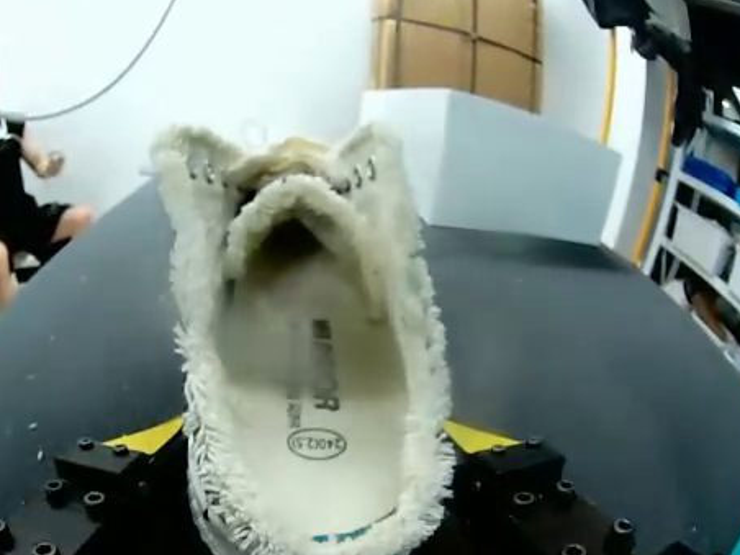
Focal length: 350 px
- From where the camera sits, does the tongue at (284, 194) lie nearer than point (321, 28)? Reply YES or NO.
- YES.
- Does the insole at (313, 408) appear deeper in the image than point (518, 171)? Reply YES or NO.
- NO.
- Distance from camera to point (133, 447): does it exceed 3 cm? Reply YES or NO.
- YES.
